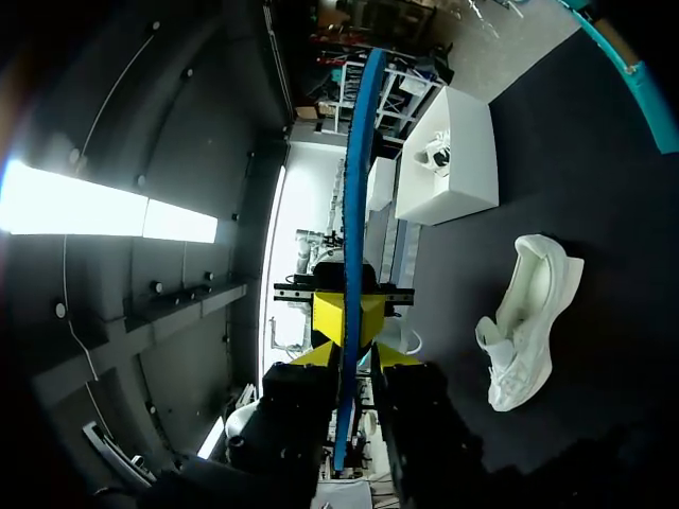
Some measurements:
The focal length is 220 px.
- the point at <249, 262> observed depth (feet): 15
- the point at <354, 319> vs the point at <309, 113> nearer: point at <354, 319>
- distant one of the thin blue strip located at <357, 158>, the point at <278, 161>: point at <278, 161>
- closer one (the point at <402, 298>, the point at <479, 296>): point at <402, 298>
